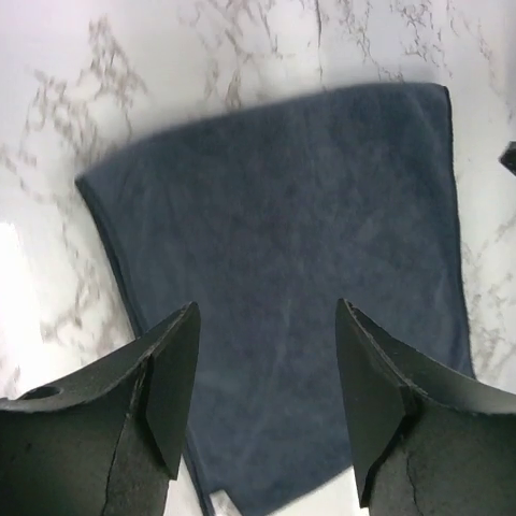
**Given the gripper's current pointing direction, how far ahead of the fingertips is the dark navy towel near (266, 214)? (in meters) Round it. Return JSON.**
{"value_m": 0.14}

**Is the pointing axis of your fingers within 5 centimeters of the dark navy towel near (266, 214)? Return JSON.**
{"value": false}

